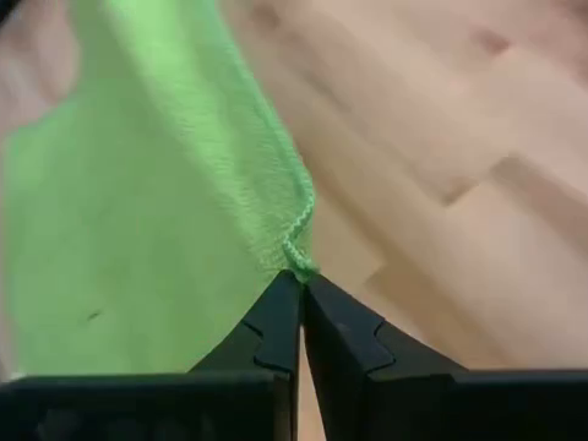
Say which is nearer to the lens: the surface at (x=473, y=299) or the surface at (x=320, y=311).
The surface at (x=320, y=311) is closest.
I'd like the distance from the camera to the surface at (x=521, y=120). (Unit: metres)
0.214 m, roughly.
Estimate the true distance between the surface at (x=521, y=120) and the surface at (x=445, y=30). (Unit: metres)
Estimated: 0.075 m.
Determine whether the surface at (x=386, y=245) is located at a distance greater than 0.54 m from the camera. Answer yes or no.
no
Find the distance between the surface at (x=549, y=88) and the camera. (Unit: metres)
Somewhere near 0.213 m.
